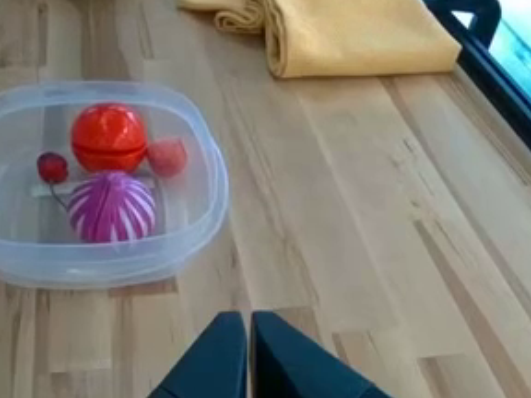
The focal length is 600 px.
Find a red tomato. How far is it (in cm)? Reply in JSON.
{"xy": [107, 135], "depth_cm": 41.4}
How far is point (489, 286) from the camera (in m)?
0.401
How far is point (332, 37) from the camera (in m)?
0.566
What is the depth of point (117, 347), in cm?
34.8
